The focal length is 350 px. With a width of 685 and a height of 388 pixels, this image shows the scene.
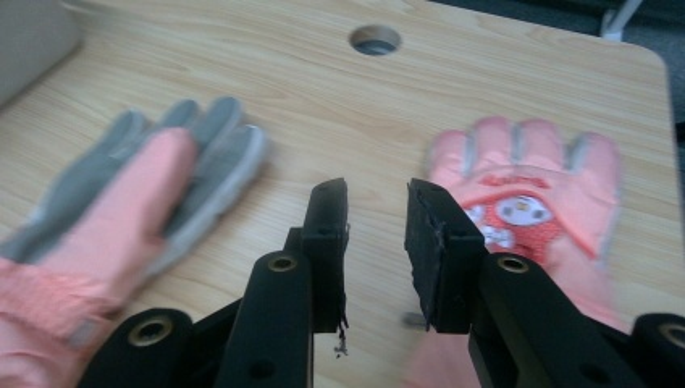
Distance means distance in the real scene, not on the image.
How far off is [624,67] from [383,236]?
0.911 ft

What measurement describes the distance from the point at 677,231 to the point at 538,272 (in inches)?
9.21

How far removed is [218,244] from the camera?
221 millimetres

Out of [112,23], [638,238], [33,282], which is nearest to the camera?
[33,282]

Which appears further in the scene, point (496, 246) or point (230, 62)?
point (230, 62)

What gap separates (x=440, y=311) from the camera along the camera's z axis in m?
0.079

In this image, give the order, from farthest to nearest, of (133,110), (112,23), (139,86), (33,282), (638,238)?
(112,23), (139,86), (133,110), (638,238), (33,282)

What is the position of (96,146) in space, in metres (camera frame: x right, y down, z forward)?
(-0.170, -0.033, 0.241)

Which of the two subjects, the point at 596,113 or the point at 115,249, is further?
the point at 596,113

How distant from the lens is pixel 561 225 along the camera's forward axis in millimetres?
168

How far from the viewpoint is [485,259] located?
72 millimetres

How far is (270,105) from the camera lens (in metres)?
0.287

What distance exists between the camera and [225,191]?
0.215m

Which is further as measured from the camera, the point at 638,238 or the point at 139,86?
the point at 139,86

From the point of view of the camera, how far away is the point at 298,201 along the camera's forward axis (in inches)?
9.32

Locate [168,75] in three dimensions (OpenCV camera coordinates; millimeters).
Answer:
(-153, -105, 308)

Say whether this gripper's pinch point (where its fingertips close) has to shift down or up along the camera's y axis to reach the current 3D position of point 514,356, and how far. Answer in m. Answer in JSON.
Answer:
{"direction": "down", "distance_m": 0.019}

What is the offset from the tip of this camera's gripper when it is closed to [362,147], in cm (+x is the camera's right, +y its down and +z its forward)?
(0.7, -4.0, 14.9)

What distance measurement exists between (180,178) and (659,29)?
1804 mm

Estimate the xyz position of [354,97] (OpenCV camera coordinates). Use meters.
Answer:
(0.011, -0.079, 0.290)

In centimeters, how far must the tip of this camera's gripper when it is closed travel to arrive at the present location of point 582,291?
10.9

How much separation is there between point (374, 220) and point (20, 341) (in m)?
0.183

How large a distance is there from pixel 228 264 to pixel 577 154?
216mm

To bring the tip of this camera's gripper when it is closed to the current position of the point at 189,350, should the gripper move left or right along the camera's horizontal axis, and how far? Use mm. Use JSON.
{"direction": "left", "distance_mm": 34}

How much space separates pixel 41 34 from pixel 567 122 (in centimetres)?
43.5

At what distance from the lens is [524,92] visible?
0.959ft

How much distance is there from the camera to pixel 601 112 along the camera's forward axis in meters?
0.279
